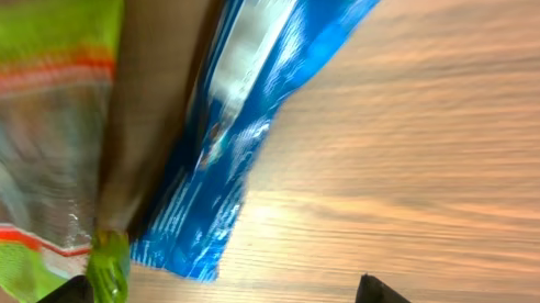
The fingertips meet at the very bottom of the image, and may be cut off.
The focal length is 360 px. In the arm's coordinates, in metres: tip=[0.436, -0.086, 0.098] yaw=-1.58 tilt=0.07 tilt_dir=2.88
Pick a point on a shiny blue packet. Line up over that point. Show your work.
Shiny blue packet: pixel (294, 11)
Where the gripper would land: (219, 174)
Offset right in the picture ~ 0.025 m
Offset up in the picture ~ 0.063 m
Picture right, in the arm's axes = (cos(yaw), sin(yaw)) = (cos(-1.58), sin(-1.58)) = (-0.009, -1.000)
Picture up, in the arm's axes = (-sin(yaw), cos(yaw)) = (1.000, -0.009)
Move = offset right * picture right + offset up * picture up = 0.025 * (-0.009, -1.000) + 0.063 * (1.000, -0.009) = (0.063, -0.026) m
Goal = tip + move = (0.436, -0.086) + (0.063, -0.026) = (0.499, -0.112) m
Distance to move = sqrt(0.063**2 + (-0.026)**2) = 0.068 m
Lined up before the move (within 0.02 m)? 0.068 >= 0.02, so no
